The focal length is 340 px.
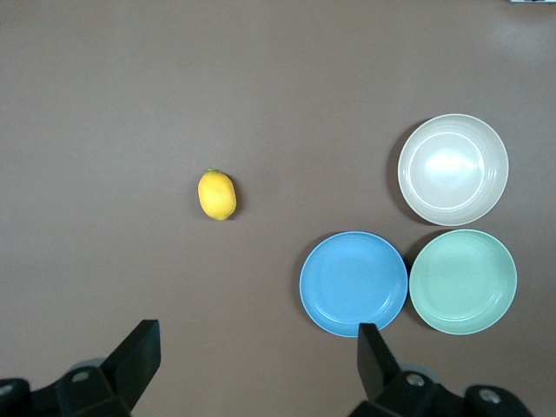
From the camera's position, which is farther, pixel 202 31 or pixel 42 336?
pixel 42 336

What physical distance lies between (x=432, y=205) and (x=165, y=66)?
1.793ft

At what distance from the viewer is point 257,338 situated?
0.65 metres

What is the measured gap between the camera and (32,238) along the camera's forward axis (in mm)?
629

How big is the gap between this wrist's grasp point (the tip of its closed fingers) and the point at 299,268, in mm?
475

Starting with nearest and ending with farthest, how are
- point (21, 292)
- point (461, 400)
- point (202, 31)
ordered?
point (461, 400) → point (202, 31) → point (21, 292)

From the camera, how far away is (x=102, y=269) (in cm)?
63.5

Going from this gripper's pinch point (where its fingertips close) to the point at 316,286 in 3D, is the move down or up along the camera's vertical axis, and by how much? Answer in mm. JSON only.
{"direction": "down", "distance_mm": 76}

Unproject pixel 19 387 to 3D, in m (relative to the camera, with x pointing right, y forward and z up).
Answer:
(-0.082, 0.105, -0.055)

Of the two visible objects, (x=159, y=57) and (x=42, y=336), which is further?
(x=42, y=336)

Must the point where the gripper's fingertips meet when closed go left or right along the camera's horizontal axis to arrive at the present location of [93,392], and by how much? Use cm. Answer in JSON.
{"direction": "left", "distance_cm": 4.7}

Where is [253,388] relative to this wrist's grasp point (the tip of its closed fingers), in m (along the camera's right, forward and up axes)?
(-0.043, 0.490, -0.283)

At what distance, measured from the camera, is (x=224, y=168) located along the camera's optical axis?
61.9 centimetres

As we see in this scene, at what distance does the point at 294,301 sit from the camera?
0.64 metres

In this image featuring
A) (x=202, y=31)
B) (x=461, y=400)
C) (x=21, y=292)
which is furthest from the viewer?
(x=21, y=292)

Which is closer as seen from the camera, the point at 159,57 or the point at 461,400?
the point at 461,400

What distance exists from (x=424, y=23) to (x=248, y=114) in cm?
35.3

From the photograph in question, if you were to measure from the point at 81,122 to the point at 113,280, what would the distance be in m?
0.30

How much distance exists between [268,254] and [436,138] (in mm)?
371

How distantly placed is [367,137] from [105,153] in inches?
18.99

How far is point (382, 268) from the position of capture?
0.63 m

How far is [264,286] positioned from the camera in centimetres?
63.8

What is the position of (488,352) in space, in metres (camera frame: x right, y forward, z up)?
(0.404, 0.649, -0.272)

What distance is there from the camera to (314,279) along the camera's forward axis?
2.063ft

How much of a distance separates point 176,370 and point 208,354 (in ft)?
0.23

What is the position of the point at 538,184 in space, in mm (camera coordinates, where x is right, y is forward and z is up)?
(479, 620, 51)

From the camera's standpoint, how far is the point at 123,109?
609 mm
